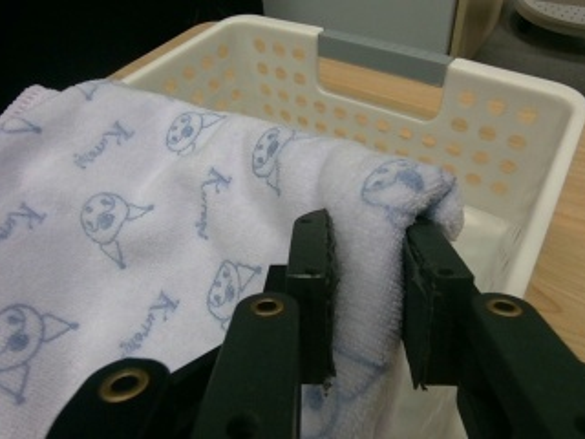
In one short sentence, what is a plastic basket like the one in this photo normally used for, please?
It is normally used for holding or carrying items such as laundry.
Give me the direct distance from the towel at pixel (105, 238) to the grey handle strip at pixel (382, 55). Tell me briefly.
My estimate is 16.2 cm.
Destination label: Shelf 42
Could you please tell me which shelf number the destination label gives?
Shelf 42
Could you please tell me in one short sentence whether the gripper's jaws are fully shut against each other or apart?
The jaws are apart, with part of the cloth between them.
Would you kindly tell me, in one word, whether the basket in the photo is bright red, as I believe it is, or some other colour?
White
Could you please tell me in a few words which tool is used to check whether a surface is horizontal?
A spirit level
